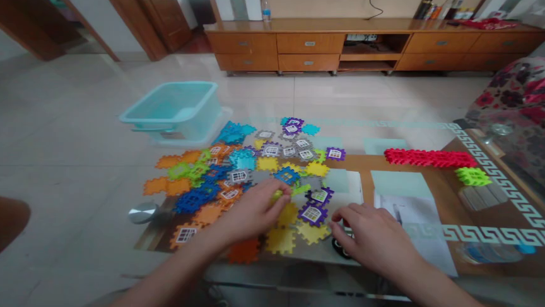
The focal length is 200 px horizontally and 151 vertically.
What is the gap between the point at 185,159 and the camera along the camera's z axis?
1.802ft

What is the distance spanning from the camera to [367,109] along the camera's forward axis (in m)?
1.376

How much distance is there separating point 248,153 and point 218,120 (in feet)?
0.679

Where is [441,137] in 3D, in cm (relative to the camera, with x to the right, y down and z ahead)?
(108.6, -12.8, 112.5)

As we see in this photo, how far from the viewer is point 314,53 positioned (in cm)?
140.7

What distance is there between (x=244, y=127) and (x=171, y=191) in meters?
0.294

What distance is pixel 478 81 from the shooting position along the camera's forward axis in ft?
4.830

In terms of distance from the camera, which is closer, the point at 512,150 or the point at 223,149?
the point at 223,149

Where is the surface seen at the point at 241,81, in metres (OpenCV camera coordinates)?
(-0.307, -0.974, 1.937)

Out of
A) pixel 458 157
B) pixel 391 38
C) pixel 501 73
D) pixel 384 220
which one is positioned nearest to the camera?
pixel 384 220

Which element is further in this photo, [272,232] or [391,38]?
[391,38]

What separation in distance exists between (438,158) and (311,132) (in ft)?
1.108

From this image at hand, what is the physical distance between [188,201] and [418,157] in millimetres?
561

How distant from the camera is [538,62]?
620 mm

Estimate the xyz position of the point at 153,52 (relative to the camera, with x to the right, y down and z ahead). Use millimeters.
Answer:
(-1260, -1420, 2093)

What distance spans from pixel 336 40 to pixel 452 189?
57.25 inches

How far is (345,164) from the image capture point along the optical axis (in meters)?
0.966

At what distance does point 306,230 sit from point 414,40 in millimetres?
1797

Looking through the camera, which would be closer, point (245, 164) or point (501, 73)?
point (245, 164)

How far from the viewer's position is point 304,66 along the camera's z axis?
155.1cm

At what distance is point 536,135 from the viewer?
66.1cm

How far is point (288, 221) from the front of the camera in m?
0.405

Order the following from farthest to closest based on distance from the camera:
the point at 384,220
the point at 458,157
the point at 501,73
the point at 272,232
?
the point at 501,73 → the point at 458,157 → the point at 272,232 → the point at 384,220
